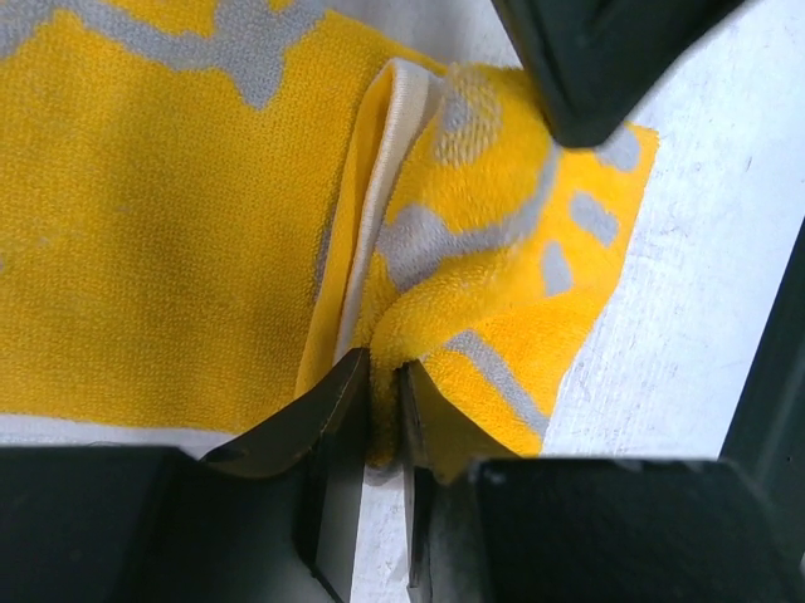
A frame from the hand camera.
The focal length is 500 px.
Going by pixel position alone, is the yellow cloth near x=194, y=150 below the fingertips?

no

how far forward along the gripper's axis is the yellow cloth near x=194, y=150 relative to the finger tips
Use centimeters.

3.1

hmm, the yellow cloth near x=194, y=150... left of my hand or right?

left

